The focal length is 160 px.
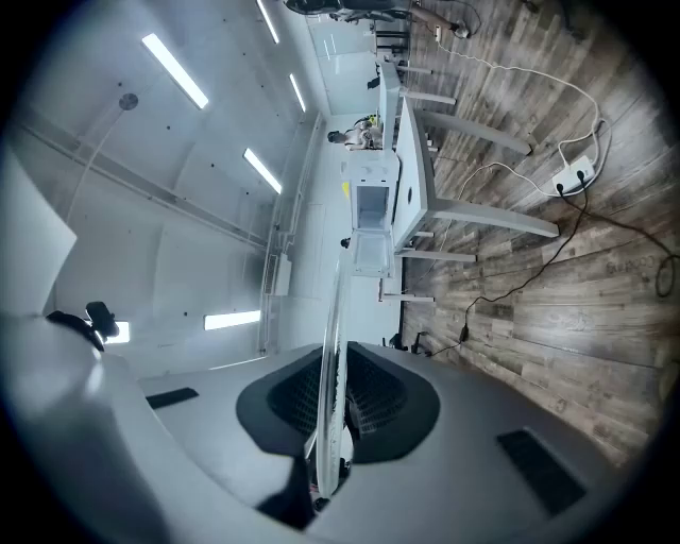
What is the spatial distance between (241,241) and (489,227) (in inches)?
141.91

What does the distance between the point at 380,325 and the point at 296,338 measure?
209.0 cm

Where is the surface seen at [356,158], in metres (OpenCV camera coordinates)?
(0.068, -0.510, 0.658)

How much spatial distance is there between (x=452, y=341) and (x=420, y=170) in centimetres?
152.9

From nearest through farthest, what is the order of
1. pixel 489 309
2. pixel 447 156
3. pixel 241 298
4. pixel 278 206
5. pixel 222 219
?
pixel 489 309 < pixel 447 156 < pixel 222 219 < pixel 241 298 < pixel 278 206

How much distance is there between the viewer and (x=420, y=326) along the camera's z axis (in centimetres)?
212.9

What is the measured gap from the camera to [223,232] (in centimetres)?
237.1

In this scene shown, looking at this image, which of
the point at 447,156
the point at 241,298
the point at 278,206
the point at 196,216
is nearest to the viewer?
the point at 447,156

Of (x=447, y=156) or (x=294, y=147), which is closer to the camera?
(x=447, y=156)

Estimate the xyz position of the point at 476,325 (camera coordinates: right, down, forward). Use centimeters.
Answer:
(101.4, 43.2, 95.9)

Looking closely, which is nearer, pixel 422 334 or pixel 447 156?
pixel 447 156

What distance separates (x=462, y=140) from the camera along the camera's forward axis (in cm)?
102.8

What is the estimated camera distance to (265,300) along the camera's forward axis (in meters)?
3.33

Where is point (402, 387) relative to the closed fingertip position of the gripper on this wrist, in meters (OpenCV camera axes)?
(0.034, 0.000, -0.047)

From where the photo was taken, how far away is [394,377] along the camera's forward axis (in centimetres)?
6.5

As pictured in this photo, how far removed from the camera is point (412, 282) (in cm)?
273.2

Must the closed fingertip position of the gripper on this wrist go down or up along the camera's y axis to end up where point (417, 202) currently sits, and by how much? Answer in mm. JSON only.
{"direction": "up", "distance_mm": 253}

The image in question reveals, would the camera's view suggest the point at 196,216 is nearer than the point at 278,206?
Yes

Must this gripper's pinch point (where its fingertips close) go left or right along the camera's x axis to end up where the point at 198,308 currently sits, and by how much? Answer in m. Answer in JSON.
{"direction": "left", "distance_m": 2.247}

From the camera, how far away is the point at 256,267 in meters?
3.33

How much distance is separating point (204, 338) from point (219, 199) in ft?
7.88

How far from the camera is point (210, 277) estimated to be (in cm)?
222.3

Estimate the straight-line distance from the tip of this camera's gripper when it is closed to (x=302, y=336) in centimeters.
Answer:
409.2

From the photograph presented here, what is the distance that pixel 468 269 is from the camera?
115.7 centimetres

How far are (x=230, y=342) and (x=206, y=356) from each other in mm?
554

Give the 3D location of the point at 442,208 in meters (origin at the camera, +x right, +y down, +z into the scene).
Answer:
(0.320, -0.190, 0.444)

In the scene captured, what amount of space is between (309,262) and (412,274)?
93.18 inches
